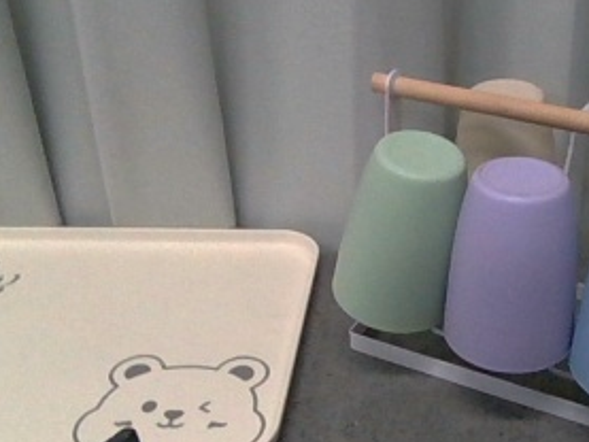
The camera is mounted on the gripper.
Q1. From the camera, how far is the point at column 224, row 9 in cm? Round it. Digits only.
A1. 65

Q2. What distance is there between the point at column 439, row 73 and the point at column 62, row 230 in cm? Round it. Digits only.
A2. 35

Q3. The point at column 118, row 419 is less than 30 cm from camera, true? Return a boolean.
A3. false

Q4. ok so the point at column 277, row 326 and the point at column 62, row 230, which one is further away from the camera in this shot
A4. point at column 62, row 230

Q5. Camera-to-point at column 96, row 273 range in cm? Round it. Digits only.
A5. 71

Q6. Looking at this photo, what's the depth of the point at column 439, row 73 in cm? Round it. Digits only.
A6. 64

Q7. please estimate depth for the point at column 313, row 141
Answer in cm. Round it. Digits only.
A7. 67

